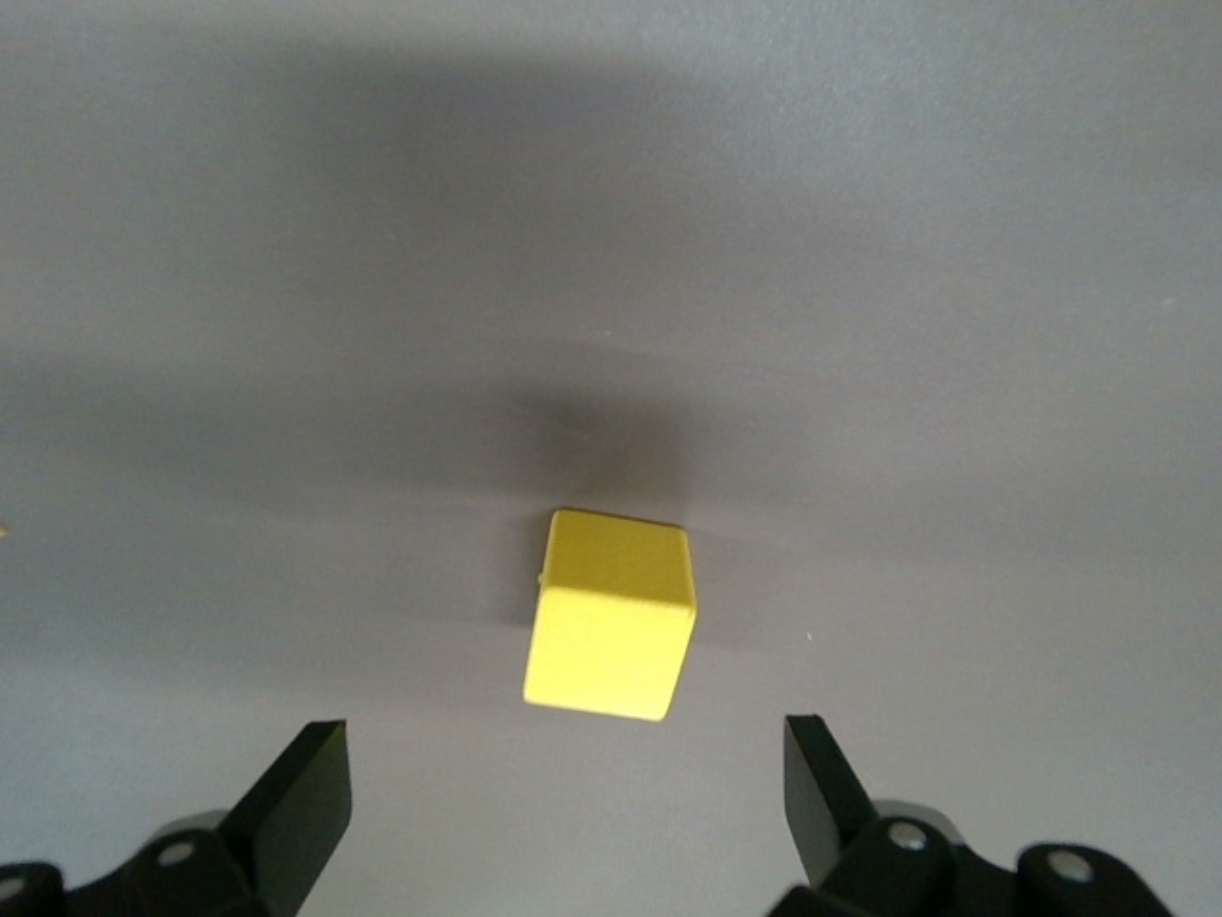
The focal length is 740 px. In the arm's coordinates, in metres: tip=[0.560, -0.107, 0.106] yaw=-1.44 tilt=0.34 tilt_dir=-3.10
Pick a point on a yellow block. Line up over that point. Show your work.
Yellow block: pixel (617, 593)
Where the gripper would land: (590, 487)
Error right in the image ≈ 0.010 m
Error up in the image ≈ -0.013 m
Image right, in the arm's axes = (cos(yaw), sin(yaw)) = (cos(-1.44), sin(-1.44)) = (0.130, -0.991)
Image up, in the arm's axes = (-sin(yaw), cos(yaw)) = (0.991, 0.130)
Move = error right × image right + error up × image up = 0.010 × (0.130, -0.991) + (-0.013) × (0.991, 0.130) = (-0.012, -0.012) m
New position = tip + move = (0.560, -0.107) + (-0.012, -0.012) = (0.548, -0.119) m
Length of the move = √((-0.012)² + (-0.012)²) = 0.017 m
Lined up to begin with (within 0.02 m)? 0.017 < 0.02, so yes
